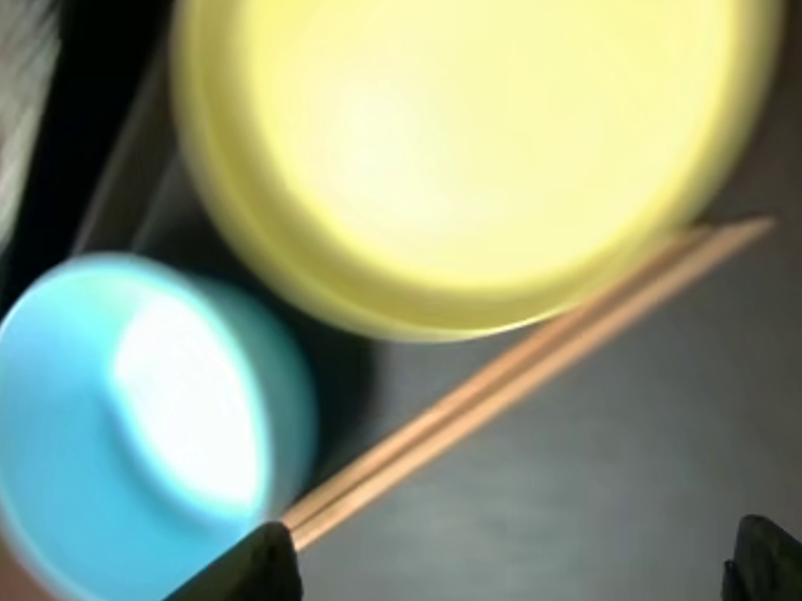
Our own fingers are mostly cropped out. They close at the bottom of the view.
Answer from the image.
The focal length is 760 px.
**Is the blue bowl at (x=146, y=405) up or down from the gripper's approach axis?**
Move the gripper down.

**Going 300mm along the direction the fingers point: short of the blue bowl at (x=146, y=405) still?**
Nope.

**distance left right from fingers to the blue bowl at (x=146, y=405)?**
From here, 14.1cm left.

